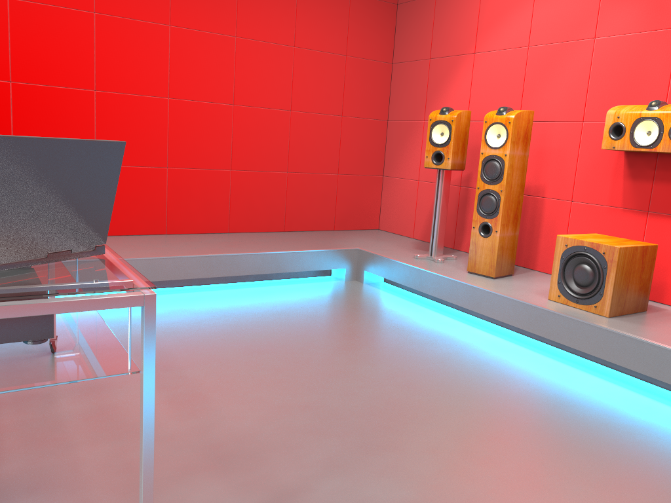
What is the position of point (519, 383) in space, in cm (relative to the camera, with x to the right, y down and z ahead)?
(83, 60, 263)

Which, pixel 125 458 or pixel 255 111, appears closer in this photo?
pixel 125 458

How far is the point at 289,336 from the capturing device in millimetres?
3046

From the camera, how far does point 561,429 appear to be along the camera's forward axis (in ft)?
7.22

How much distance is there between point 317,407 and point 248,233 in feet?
8.68

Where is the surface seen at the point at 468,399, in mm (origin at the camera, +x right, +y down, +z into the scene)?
(554, 616, 2413)

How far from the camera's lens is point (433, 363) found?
9.17ft

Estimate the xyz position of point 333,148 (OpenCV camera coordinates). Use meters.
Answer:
(-0.01, -0.89, 5.03)

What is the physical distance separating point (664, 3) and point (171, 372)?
3214mm

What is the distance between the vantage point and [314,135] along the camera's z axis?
490 cm

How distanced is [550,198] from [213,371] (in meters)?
2.53

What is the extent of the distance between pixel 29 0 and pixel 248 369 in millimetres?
2799

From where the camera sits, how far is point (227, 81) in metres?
4.41

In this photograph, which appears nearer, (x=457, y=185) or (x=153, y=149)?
(x=153, y=149)

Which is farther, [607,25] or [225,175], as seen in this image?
[225,175]

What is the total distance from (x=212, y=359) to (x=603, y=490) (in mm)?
1653

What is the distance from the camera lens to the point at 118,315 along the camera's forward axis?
3192mm

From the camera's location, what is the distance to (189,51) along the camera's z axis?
4.22m

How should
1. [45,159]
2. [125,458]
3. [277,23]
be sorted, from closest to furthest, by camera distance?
[45,159]
[125,458]
[277,23]

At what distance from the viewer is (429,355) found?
9.51ft

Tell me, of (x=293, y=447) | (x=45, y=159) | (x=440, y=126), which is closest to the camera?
(x=45, y=159)

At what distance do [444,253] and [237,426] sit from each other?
107 inches

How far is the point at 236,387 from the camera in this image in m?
2.38
